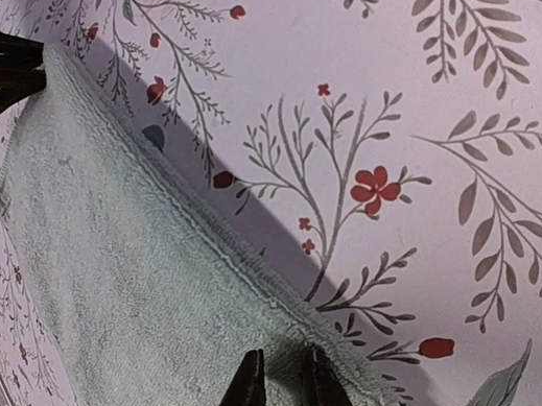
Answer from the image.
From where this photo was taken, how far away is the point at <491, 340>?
0.077 metres.
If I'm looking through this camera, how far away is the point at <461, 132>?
Roughly 0.081 metres from the viewpoint.
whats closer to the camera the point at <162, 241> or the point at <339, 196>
That would be the point at <339, 196>.
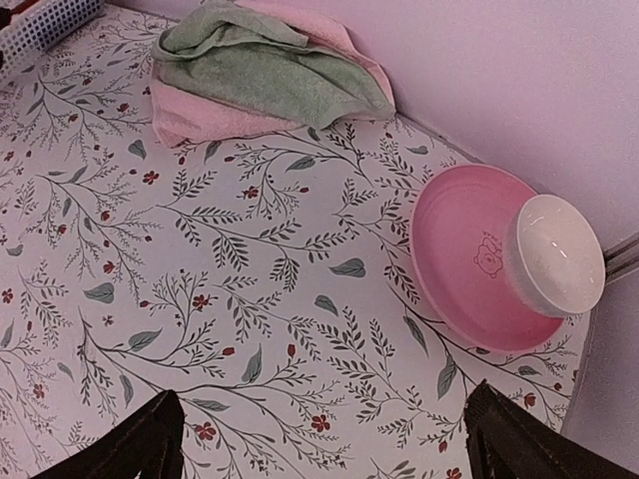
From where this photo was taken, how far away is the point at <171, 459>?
0.080 metres.
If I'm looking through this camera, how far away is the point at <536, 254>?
Roughly 0.284 metres from the viewpoint.
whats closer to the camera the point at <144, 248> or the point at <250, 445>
That would be the point at <250, 445>.
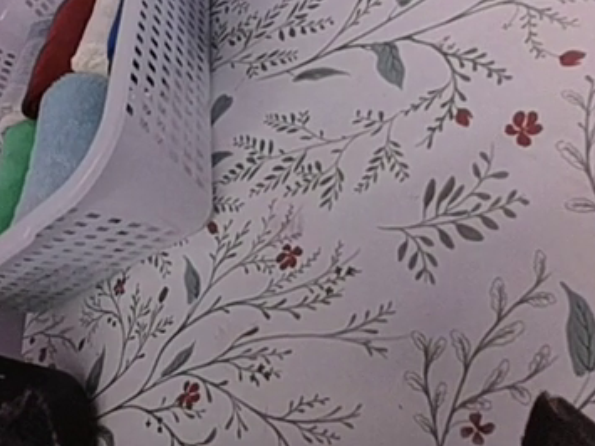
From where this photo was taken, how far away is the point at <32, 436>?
0.091 metres.
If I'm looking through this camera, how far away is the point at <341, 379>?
Roughly 0.239 metres from the viewpoint.
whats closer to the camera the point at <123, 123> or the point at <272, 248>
That would be the point at <123, 123>.
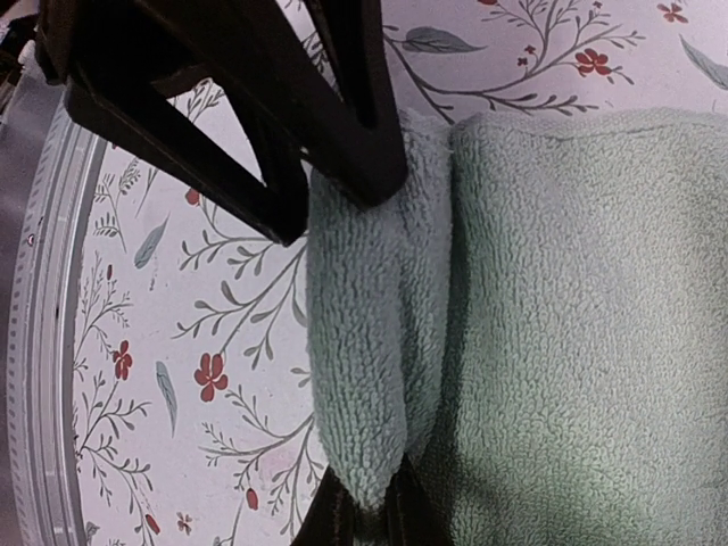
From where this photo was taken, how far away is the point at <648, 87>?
0.093 metres.
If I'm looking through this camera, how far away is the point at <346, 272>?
Roughly 0.085 metres from the viewpoint.
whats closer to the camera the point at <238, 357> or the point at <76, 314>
That would be the point at <238, 357>.
